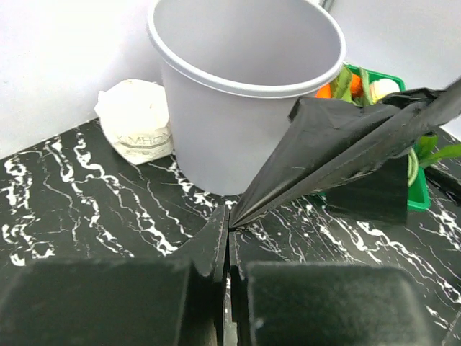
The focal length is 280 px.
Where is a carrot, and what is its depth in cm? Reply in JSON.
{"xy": [356, 86], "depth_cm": 63.7}
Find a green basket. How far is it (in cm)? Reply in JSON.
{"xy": [418, 192], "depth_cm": 51.3}
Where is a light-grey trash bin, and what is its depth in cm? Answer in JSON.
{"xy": [240, 58], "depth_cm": 50.2}
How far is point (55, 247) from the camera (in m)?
0.429
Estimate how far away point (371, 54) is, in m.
0.813
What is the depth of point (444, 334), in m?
0.029
